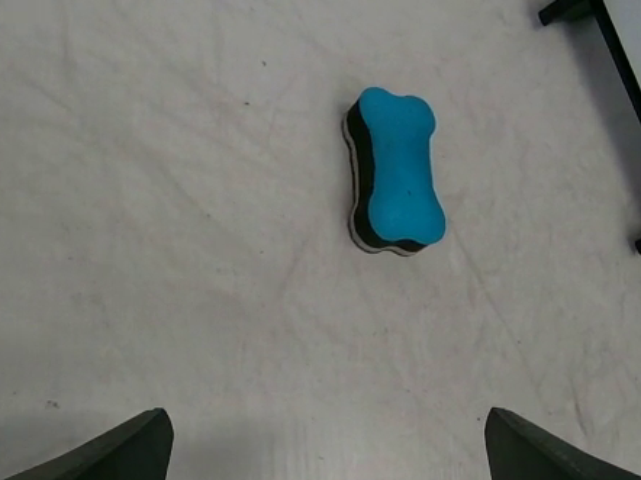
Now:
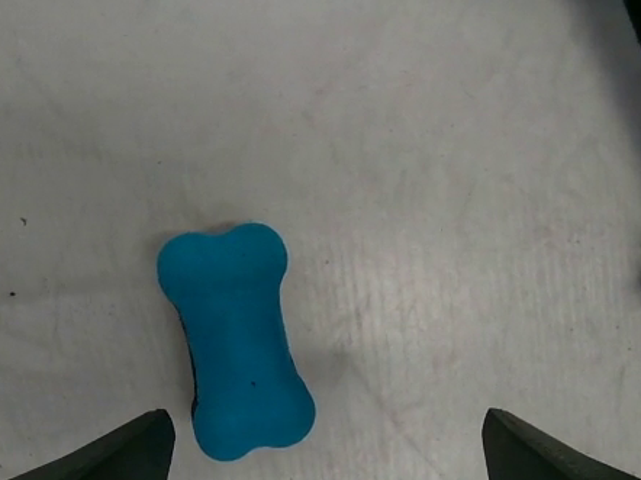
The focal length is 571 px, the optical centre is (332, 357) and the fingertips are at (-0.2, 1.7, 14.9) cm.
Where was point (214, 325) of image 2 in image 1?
[391, 143]
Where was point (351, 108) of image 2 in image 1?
[462, 74]
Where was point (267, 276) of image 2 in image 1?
[423, 129]
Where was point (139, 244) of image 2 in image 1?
[331, 103]
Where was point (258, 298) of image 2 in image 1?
[417, 140]
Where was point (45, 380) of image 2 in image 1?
[254, 166]
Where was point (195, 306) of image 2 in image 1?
[379, 127]
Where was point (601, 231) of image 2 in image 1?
[602, 199]
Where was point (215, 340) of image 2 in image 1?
[391, 152]
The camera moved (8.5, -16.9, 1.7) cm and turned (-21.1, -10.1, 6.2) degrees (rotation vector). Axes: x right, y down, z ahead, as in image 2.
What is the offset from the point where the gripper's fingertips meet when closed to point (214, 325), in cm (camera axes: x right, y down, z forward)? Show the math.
Match in image 1: (391, 143)
Lens distortion: small
Corrected for the turn = (391, 143) rotated by (21.1, 10.1, -6.2) degrees = (482, -180)
Parallax in y = -180 - 325 = -505 px
Pixels from centre = -180 - 357 = -537 px
Depth = (focal length * move down - pixels from centre * move ahead) / parallax = (571 * (-16.9) - (-537) * 1.7) / (-505) = (-9649.9 - (-912.9)) / (-505) = -8737 / (-505) = 17.3 cm
Right of the camera = (x - centre x) * depth / focal length = (214 - 332) * 17.3 / 571 = -3.6 cm
Down from the camera = (y - centre y) * depth / focal length = (325 - 357) * 17.3 / 571 = -1.0 cm
Offset = (right, down, depth) - fingertips = (-3.6, -1.0, 17.3) - (-0.2, 1.7, 14.9) = (-3.4, -2.7, 2.4) cm
Between the fingers? no
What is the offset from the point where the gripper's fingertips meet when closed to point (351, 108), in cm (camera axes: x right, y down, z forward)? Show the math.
Match in image 1: (462, 74)
Lens distortion: small
Corrected for the turn = (462, 74) rotated by (21.1, 10.1, -6.2) degrees = (581, -329)
Parallax in y = -329 - 108 = -437 px
Pixels from centre = -329 - 357 = -686 px
Depth = (focal length * move down - pixels from centre * move ahead) / parallax = (571 * (-16.9) - (-686) * 1.7) / (-437) = (-9649.9 - (-1166.2)) / (-437) = -8483.7 / (-437) = 19.4 cm
Right of the camera = (x - centre x) * depth / focal length = (351 - 332) * 19.4 / 571 = 0.6 cm
Down from the camera = (y - centre y) * depth / focal length = (108 - 357) * 19.4 / 571 = -8.5 cm
Offset = (right, down, depth) - fingertips = (0.6, -8.5, 19.4) - (-0.2, 1.7, 14.9) = (0.8, -10.2, 4.5) cm
Between the fingers? no
